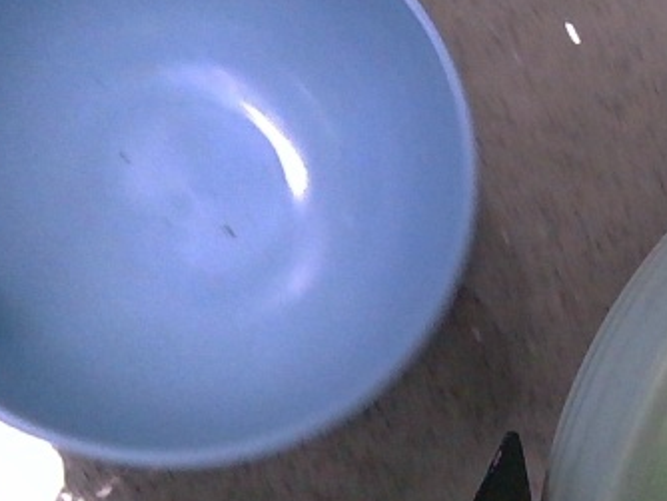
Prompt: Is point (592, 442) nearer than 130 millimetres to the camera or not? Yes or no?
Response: yes

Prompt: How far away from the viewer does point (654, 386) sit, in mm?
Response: Maybe 66 millimetres.

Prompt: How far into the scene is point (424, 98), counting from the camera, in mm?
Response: It's 194 millimetres away.

